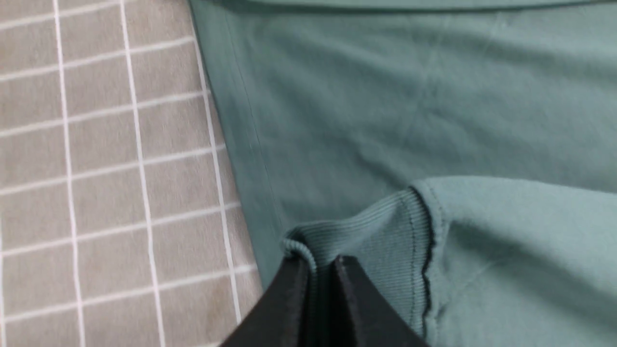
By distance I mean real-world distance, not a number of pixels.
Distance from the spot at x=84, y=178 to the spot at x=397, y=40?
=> around 0.22 m
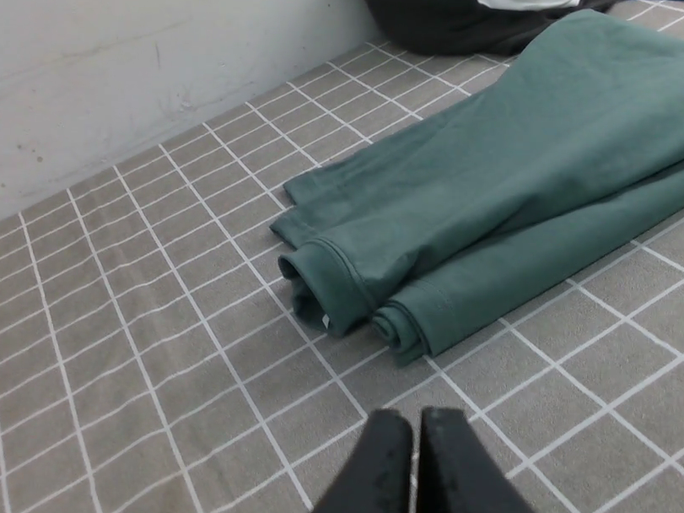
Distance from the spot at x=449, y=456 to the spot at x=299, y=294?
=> around 0.39 m
